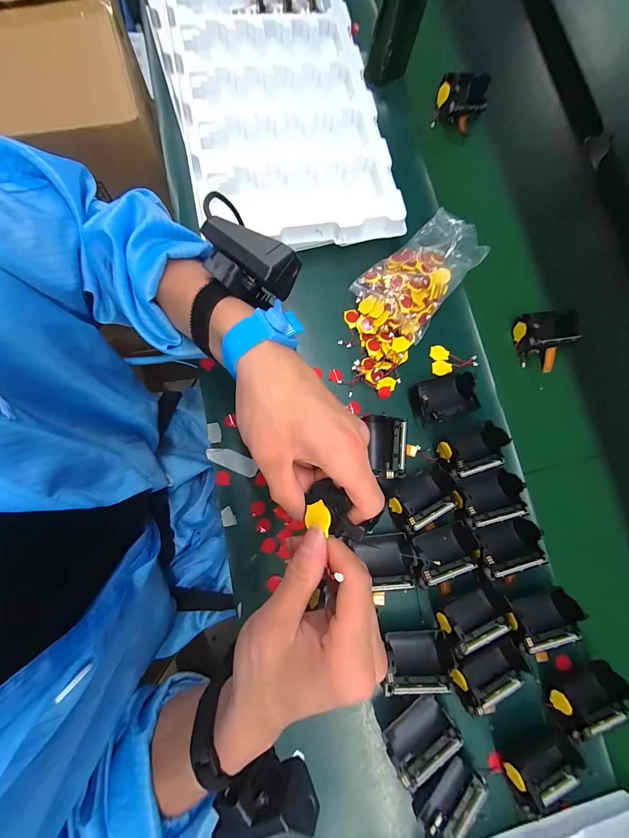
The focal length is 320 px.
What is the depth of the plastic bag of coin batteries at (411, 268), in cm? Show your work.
Opposite edges: (472, 224), (393, 323)
True size: about 15.9 cm
Apparent size = sqrt((472 - 393)^2 + (323 - 224)^2) = 127 px
Depth = focal length * true size / apparent size = 320 * 15.9 / 127 = 40.1 cm
